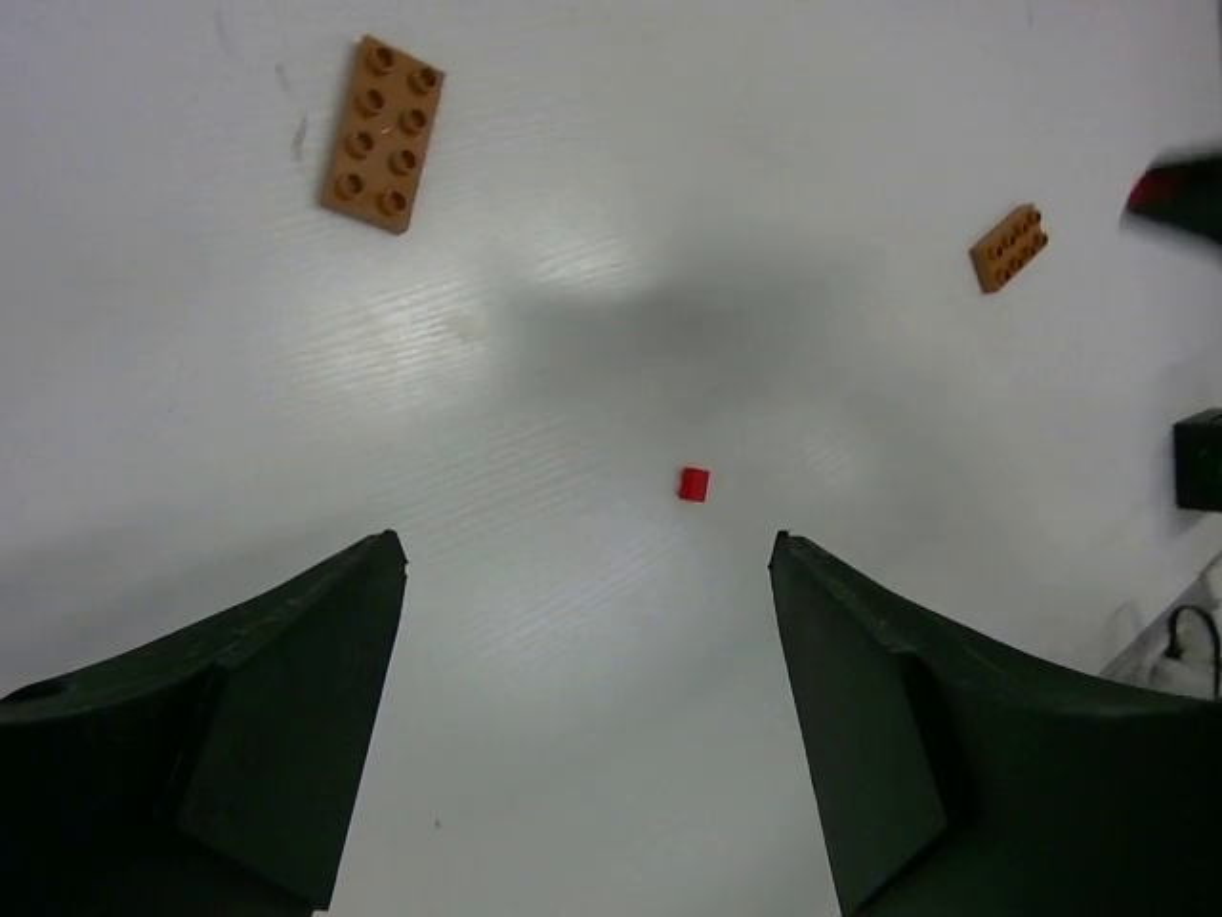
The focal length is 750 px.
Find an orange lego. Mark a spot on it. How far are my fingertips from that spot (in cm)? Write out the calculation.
Where the fingertips would meet: pixel (584, 552), depth ≈ 14.9 cm
Orange lego: pixel (392, 96), depth ≈ 27.5 cm
Ahead = object depth - fingertip depth = 27.5 - 14.9 = 12.6 cm
Right of the fingertips ≈ -7.7 cm
Down from the fingertips ≈ -15.3 cm
Total distance = sqrt(ahead^2 + right^2 + down^2) = sqrt(12.6^2 + (-7.7)^2 + (-15.3)^2) = 21.3 cm
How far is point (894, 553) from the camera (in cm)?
44.9
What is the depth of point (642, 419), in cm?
35.1
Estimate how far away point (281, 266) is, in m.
0.268
